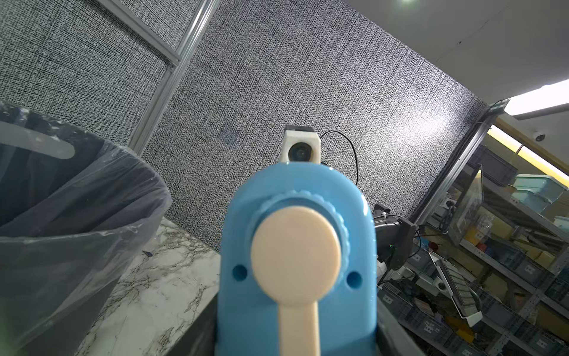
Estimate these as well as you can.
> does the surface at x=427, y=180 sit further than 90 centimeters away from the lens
no
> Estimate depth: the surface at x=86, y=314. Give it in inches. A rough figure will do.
8 inches
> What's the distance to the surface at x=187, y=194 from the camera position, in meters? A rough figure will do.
0.74 meters
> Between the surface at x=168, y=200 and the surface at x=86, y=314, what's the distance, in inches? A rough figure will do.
5 inches
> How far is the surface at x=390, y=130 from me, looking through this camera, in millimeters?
690 millimeters
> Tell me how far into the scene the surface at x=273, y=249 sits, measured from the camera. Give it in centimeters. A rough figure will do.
6 centimeters
